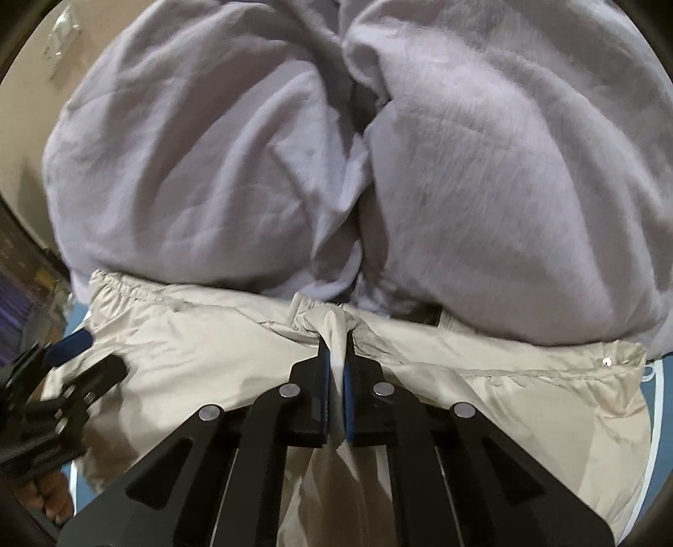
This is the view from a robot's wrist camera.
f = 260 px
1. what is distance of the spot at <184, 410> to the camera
104 mm.
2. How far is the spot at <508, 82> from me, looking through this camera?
78 mm or so.
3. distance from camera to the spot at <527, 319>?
Maybe 142 mm.
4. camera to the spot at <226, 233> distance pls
That's 188 mm.
